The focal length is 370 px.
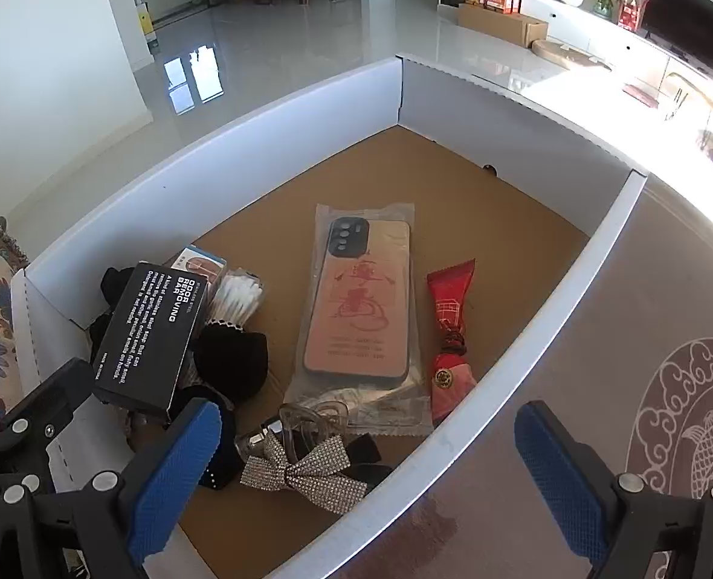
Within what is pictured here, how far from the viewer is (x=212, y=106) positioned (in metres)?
1.686

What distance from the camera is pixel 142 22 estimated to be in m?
2.260

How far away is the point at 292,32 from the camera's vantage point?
7.803 ft

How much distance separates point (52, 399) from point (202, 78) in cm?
247.1

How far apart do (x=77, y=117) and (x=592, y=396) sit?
2019 mm

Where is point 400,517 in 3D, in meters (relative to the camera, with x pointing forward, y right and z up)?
(0.212, 0.029, -0.151)

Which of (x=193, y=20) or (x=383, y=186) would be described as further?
(x=193, y=20)

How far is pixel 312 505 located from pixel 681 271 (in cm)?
44.8

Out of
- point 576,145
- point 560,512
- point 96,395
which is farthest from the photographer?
point 576,145

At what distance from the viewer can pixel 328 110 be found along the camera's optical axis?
36.3 centimetres

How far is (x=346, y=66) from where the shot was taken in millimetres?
1880

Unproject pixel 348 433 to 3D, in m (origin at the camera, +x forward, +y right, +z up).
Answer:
(0.229, -0.006, -0.093)

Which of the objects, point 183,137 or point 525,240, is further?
point 183,137

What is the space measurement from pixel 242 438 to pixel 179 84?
2506 millimetres

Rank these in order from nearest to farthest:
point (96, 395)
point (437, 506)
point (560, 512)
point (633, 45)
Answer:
point (560, 512), point (96, 395), point (437, 506), point (633, 45)

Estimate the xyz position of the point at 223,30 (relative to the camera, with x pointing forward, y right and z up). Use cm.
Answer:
(269.8, -125.6, 242.9)

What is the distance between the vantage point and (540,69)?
1.810 m

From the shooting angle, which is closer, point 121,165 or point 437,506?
point 437,506

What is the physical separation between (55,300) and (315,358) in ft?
0.815

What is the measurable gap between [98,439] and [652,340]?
0.460 meters

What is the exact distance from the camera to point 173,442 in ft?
0.272

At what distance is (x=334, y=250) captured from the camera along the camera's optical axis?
1.028 ft

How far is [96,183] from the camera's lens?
4.443ft
